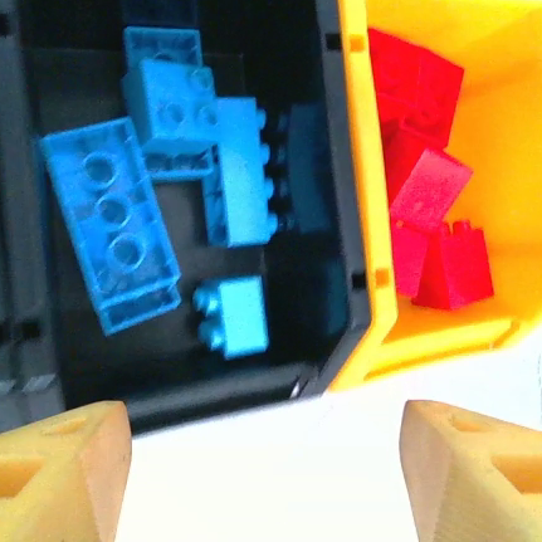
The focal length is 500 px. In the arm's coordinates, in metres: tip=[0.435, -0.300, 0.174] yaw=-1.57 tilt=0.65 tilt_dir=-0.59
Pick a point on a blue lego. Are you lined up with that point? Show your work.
Blue lego: at (233, 328)
Where the gripper would land if lowered vertically: (137, 341)
Offset right in the image ≈ 0.035 m
Offset up in the image ≈ 0.007 m
Image right, in the arm's axes = (cos(yaw), sin(yaw)) = (cos(-1.57), sin(-1.57)) = (0.001, -1.000)
Image up, in the arm's axes = (-sin(yaw), cos(yaw)) = (1.000, 0.001)
Move = offset right × image right + offset up × image up = 0.035 × (0.001, -1.000) + 0.007 × (1.000, 0.001) = (0.007, -0.035) m
New position = tip + move = (0.435, -0.300) + (0.007, -0.035) = (0.442, -0.335) m
Length of the move = √(0.007² + (-0.035)²) = 0.036 m
Lined up (within 0.02 m)? 0.036 ≥ 0.02, so no
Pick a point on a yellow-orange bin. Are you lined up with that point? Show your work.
Yellow-orange bin: at (498, 27)
Where the gripper would land if lowered vertically: (137, 341)
Offset right in the image ≈ 0.162 m
Offset up in the image ≈ 0.150 m
Image right, in the arm's axes = (cos(yaw), sin(yaw)) = (cos(-1.57), sin(-1.57)) = (0.001, -1.000)
Image up, in the arm's axes = (-sin(yaw), cos(yaw)) = (1.000, 0.001)
Move = offset right × image right + offset up × image up = 0.162 × (0.001, -1.000) + 0.150 × (1.000, 0.001) = (0.150, -0.162) m
New position = tip + move = (0.435, -0.300) + (0.150, -0.162) = (0.585, -0.462) m
Length of the move = √(0.150² + (-0.162)²) = 0.221 m
Lined up (within 0.02 m)? 0.221 ≥ 0.02, so no
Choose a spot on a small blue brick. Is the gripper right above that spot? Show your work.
Small blue brick: at (171, 101)
Where the gripper would land if lowered vertically: (137, 341)
Offset right in the image ≈ 0.004 m
Offset up in the image ≈ 0.097 m
Image right, in the arm's axes = (cos(yaw), sin(yaw)) = (cos(-1.57), sin(-1.57)) = (0.001, -1.000)
Image up, in the arm's axes = (-sin(yaw), cos(yaw)) = (1.000, 0.001)
Move = offset right × image right + offset up × image up = 0.004 × (0.001, -1.000) + 0.097 × (1.000, 0.001) = (0.097, -0.004) m
New position = tip + move = (0.435, -0.300) + (0.097, -0.004) = (0.532, -0.304) m
Length of the move = √(0.097² + (-0.004)²) = 0.097 m
Lined up (within 0.02 m)? 0.097 ≥ 0.02, so no
